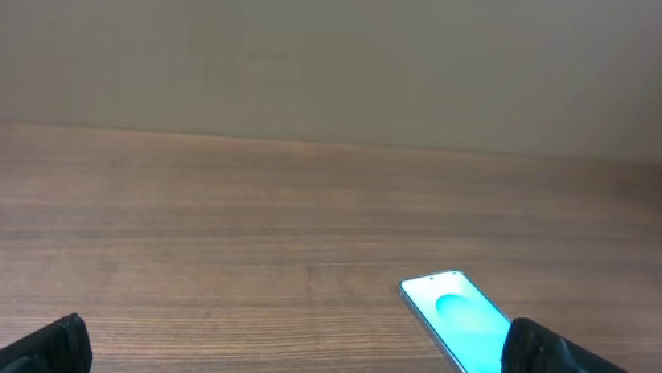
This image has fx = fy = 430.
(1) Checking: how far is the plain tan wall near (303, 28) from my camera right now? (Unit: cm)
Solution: 55.5 centimeters.
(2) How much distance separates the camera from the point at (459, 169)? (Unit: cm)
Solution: 63.5 centimeters.
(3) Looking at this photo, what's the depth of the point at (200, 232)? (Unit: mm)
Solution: 408 millimeters.
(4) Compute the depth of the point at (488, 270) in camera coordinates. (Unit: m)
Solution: 0.433 meters.
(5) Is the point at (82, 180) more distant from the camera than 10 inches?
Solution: Yes.
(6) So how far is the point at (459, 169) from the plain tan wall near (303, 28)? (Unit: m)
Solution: 0.297 meters.
